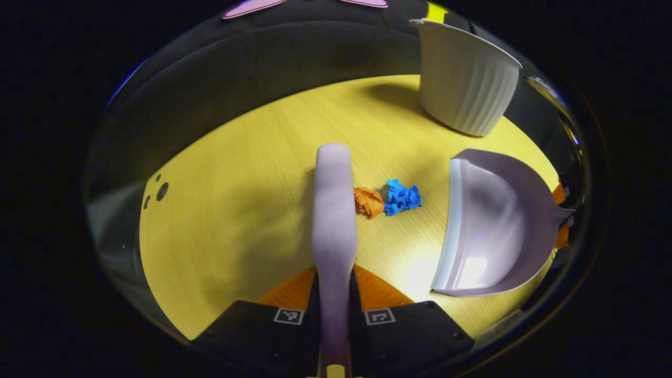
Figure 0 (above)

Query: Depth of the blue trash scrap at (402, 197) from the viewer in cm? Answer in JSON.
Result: {"answer_cm": 16.0}
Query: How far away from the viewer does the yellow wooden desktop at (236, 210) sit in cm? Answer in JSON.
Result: {"answer_cm": 18.2}
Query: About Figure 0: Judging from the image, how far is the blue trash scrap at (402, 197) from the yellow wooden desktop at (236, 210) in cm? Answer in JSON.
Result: {"answer_cm": 19.2}
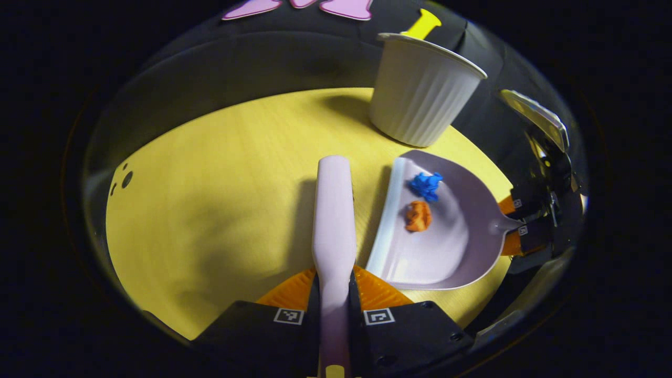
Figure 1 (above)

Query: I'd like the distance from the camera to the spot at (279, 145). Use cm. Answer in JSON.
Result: {"answer_cm": 24.1}
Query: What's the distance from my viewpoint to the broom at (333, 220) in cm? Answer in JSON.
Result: {"answer_cm": 11.6}
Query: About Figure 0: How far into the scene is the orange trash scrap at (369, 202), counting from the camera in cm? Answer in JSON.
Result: {"answer_cm": 16.2}
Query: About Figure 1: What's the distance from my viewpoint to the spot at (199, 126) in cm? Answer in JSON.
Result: {"answer_cm": 24.6}
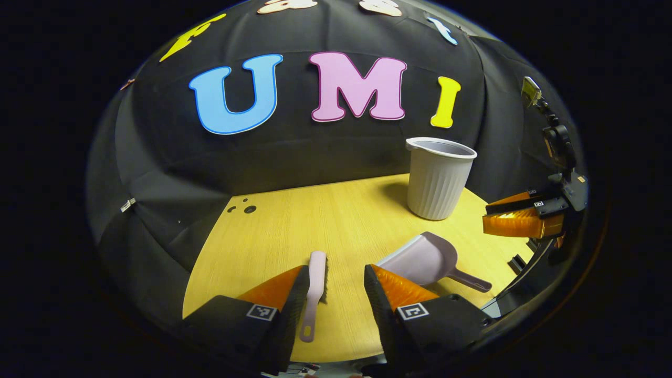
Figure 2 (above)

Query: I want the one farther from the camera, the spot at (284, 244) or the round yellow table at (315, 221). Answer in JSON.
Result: {"answer": "round yellow table at (315, 221)"}
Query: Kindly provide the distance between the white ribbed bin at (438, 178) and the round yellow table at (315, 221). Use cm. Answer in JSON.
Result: {"answer_cm": 39.6}
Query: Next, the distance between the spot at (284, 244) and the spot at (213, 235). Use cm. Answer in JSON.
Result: {"answer_cm": 26.9}
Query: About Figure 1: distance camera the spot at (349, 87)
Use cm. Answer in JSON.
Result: {"answer_cm": 43.6}
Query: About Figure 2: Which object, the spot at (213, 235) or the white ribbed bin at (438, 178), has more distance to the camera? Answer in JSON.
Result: {"answer": "spot at (213, 235)"}
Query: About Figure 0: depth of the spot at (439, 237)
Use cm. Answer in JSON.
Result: {"answer_cm": 14.4}
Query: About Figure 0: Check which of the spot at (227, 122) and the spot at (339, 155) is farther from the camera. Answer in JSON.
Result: {"answer": "spot at (227, 122)"}
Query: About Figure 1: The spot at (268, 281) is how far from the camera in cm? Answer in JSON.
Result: {"answer_cm": 13.4}
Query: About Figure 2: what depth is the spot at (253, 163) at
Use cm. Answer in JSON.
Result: {"answer_cm": 54.0}
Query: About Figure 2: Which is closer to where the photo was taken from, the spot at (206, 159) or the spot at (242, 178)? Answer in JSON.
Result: {"answer": "spot at (206, 159)"}
